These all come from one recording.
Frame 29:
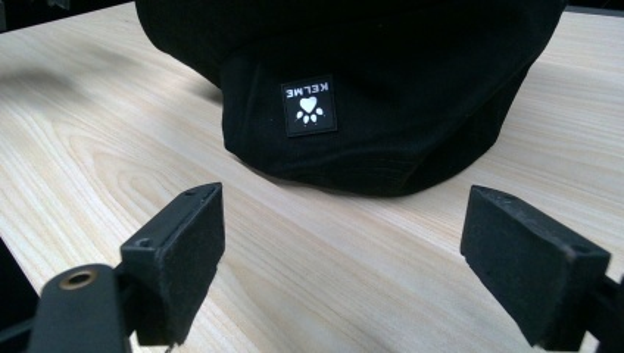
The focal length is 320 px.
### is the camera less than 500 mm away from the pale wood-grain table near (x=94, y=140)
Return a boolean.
True

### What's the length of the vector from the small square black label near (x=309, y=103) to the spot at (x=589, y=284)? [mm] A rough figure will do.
Around 144 mm

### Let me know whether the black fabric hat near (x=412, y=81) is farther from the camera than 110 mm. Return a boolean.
True

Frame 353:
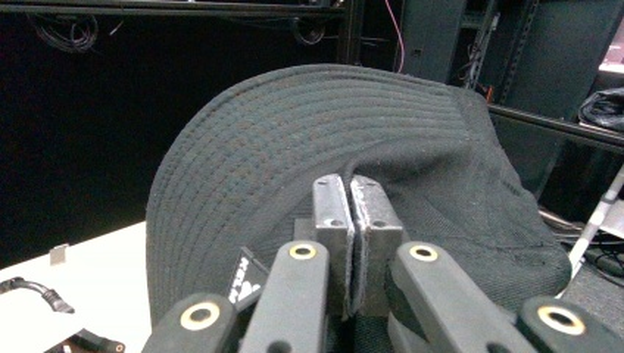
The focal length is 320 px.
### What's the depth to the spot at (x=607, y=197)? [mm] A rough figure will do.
Around 1282 mm

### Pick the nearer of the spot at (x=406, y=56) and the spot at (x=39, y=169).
The spot at (x=39, y=169)

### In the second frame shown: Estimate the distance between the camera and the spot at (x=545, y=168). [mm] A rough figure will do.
Around 1326 mm

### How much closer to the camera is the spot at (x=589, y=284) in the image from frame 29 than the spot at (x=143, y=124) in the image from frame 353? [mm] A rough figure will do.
1048 mm

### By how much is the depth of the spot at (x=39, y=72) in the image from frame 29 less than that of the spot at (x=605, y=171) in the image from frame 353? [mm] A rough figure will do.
1183 mm

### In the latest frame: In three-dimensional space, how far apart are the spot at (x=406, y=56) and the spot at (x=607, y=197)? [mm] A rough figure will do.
Around 991 mm

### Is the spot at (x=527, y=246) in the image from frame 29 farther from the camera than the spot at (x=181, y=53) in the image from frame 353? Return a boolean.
False

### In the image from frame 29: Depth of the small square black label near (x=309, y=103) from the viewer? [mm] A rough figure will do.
Around 179 mm

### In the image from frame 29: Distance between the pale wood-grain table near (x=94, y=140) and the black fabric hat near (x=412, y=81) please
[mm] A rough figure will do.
Around 244 mm

